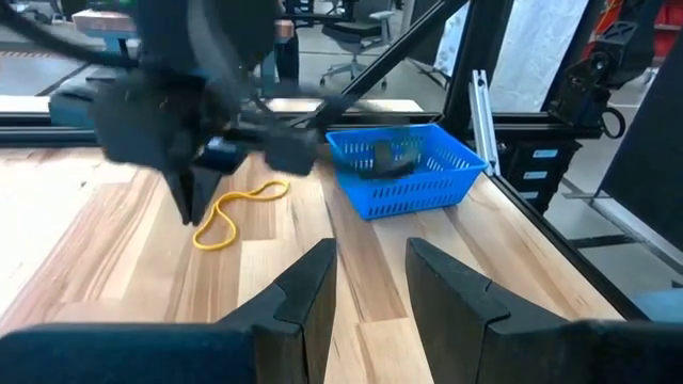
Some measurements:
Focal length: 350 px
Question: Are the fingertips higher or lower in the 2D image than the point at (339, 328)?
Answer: Higher

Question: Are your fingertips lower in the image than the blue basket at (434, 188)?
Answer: Yes

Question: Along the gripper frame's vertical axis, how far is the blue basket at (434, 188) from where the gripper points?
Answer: Down by 0.063m

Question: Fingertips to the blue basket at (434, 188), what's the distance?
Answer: Roughly 0.273m

